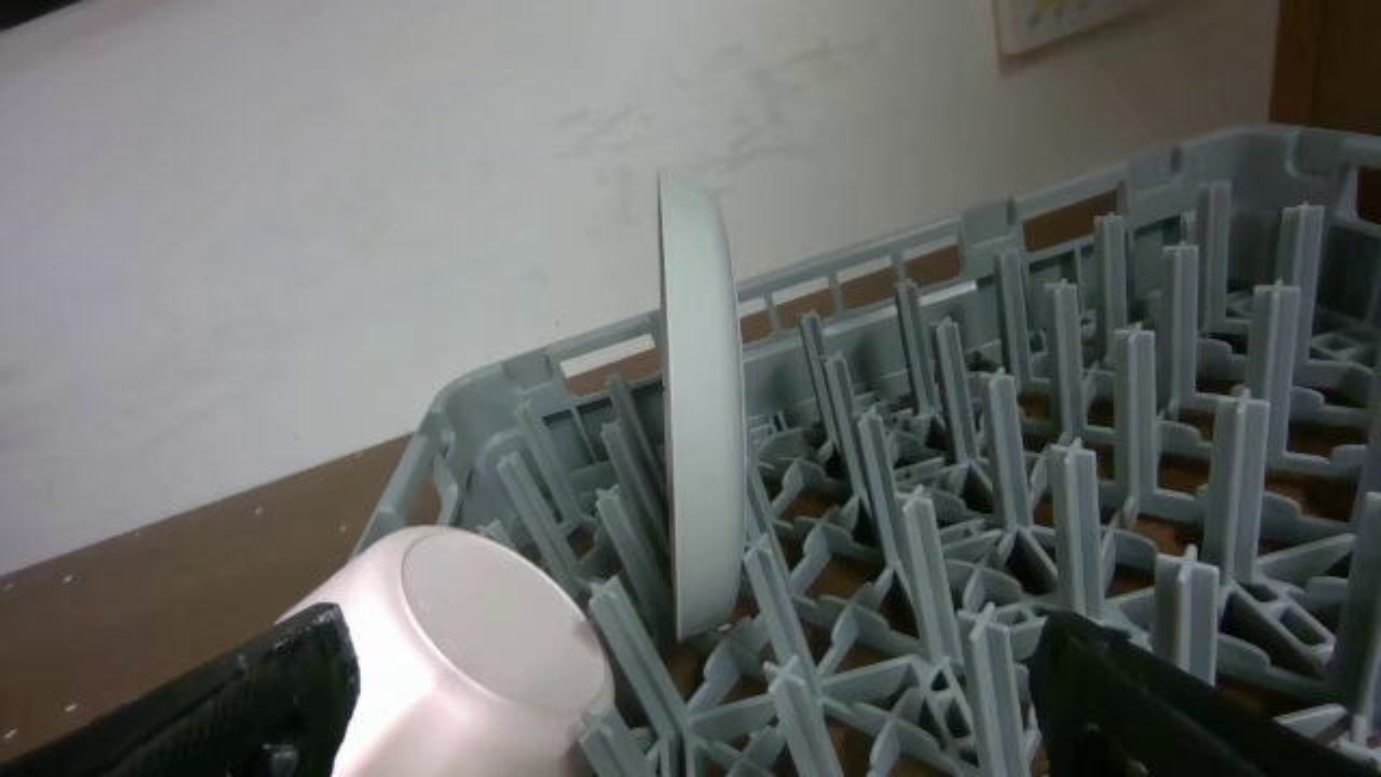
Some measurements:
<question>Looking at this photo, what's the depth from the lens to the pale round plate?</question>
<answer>The depth is 7.8 inches.</answer>
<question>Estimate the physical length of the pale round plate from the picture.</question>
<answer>Approximately 5.7 inches.</answer>
